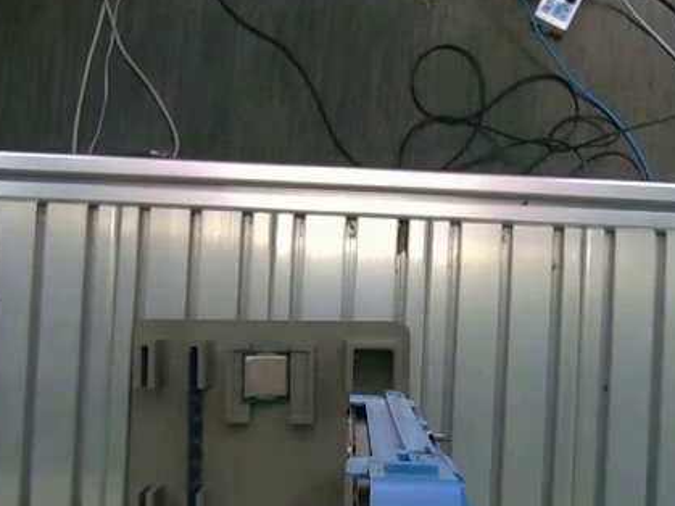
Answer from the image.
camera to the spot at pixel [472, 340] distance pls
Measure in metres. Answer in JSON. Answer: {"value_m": 0.49}
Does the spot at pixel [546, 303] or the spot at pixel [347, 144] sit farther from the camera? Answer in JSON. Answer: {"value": "spot at pixel [347, 144]"}
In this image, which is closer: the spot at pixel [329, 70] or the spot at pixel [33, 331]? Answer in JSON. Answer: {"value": "spot at pixel [33, 331]"}
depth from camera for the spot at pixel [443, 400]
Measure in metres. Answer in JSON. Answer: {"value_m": 0.48}
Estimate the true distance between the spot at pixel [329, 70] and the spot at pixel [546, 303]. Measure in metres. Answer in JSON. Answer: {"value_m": 1.00}
